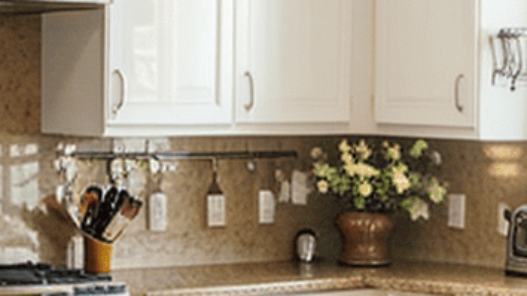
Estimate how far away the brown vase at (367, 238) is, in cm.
648.8
